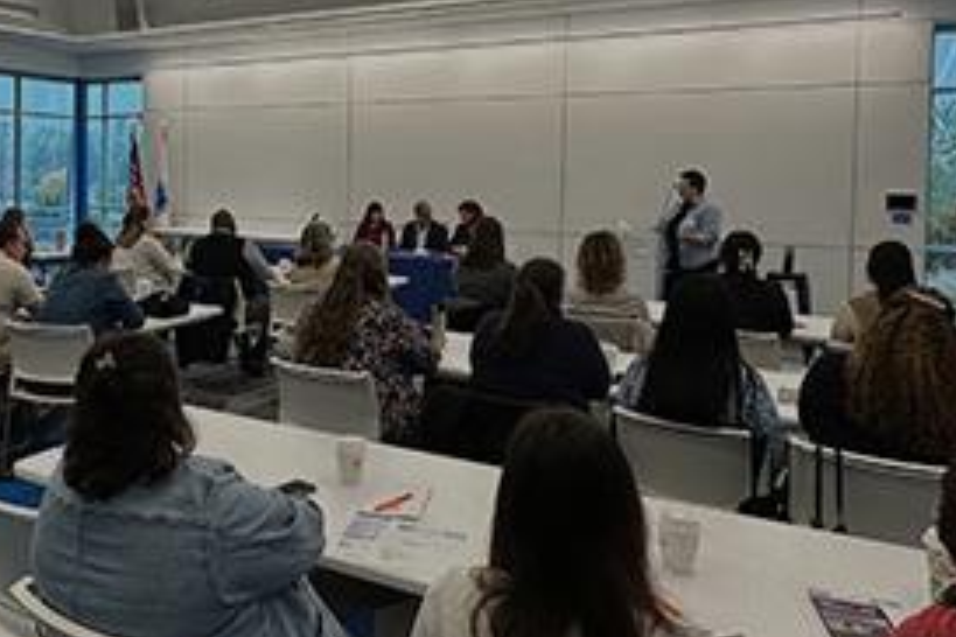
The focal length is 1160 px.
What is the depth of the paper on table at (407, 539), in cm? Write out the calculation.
Edges: (334, 535), (465, 551)
Real span ≈ 28.0 cm
Apparent span = √((465 − 334)² + (551 − 535)²) = 132 px
Depth = focal length × real span / apparent span = 1160 × 28.0 / 132 = 246.1 cm
